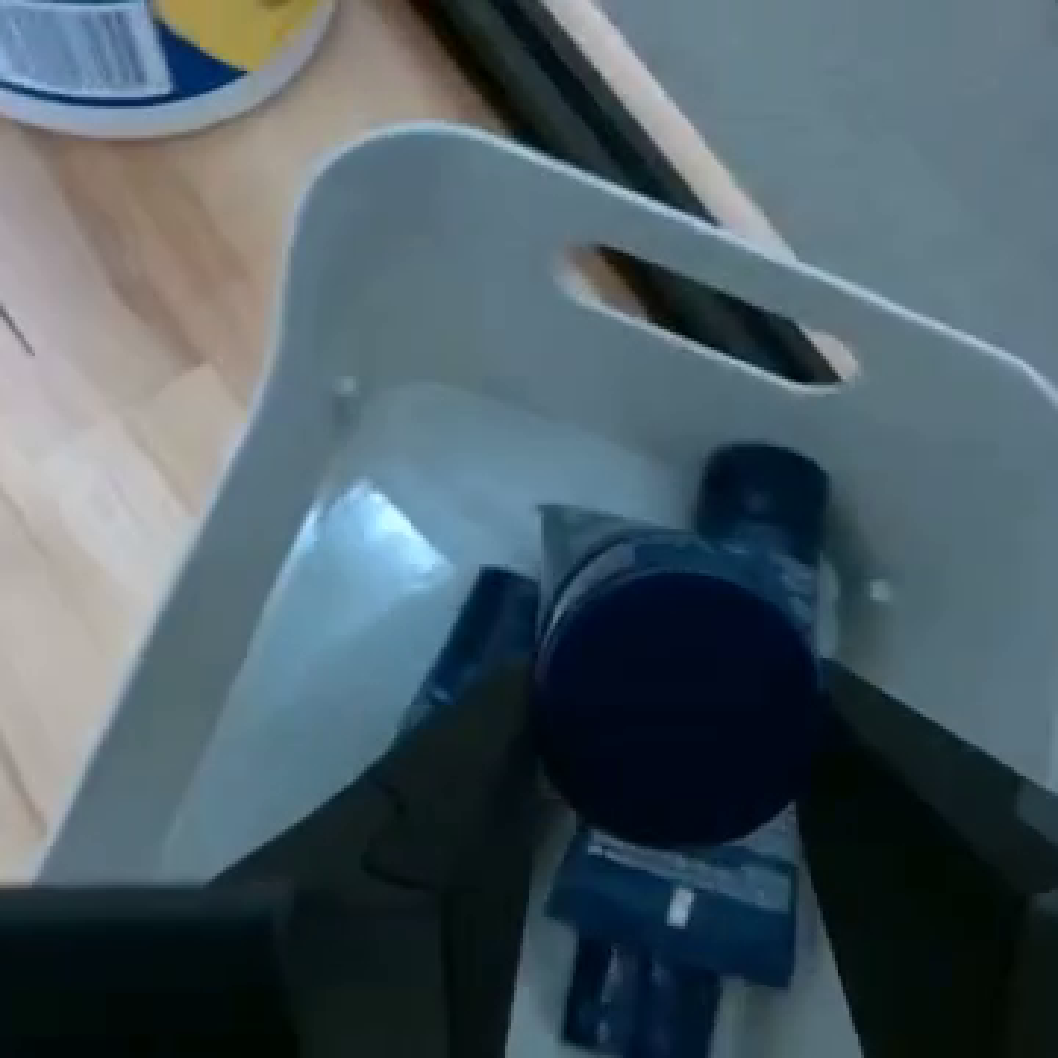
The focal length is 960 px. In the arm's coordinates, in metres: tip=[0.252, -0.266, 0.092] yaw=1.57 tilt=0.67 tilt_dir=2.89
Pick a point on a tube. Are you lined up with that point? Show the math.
Tube: at (680, 703)
Where the gripper would land if it went straight down: (669, 696)
Gap right in the image: about -0.006 m
Gap up in the image: about -0.004 m
Image right, in the arm's axes = (cos(yaw), sin(yaw)) = (cos(1.57), sin(1.57)) = (0.001, 1.000)
Image up, in the arm's axes = (-sin(yaw), cos(yaw)) = (-1.000, 0.001)
Move = gap right * image right + gap up * image up = -0.006 * (0.001, 1.000) + (-0.004) * (-1.000, 0.001) = (0.004, -0.006) m
Goal = tip + move = (0.252, -0.266) + (0.004, -0.006) = (0.256, -0.272) m
Length of the move = sqrt(0.004^2 + (-0.006)^2) = 0.007 m
Lined up (within 0.02 m)? 0.007 < 0.02, so yes
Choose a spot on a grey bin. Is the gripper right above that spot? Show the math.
Grey bin: at (518, 295)
Where the gripper would land if it went straight down: (669, 696)
Gap right in the image: about -0.011 m
Gap up in the image: about 0.082 m
Image right, in the arm's axes = (cos(yaw), sin(yaw)) = (cos(1.57), sin(1.57)) = (0.001, 1.000)
Image up, in the arm's axes = (-sin(yaw), cos(yaw)) = (-1.000, 0.001)
Move = gap right * image right + gap up * image up = -0.011 * (0.001, 1.000) + 0.082 * (-1.000, 0.001) = (-0.082, -0.011) m
Goal = tip + move = (0.252, -0.266) + (-0.082, -0.011) = (0.170, -0.277) m
Length of the move = sqrt((-0.082)^2 + (-0.011)^2) = 0.083 m
Lined up (within 0.02 m)? 0.083 >= 0.02, so no
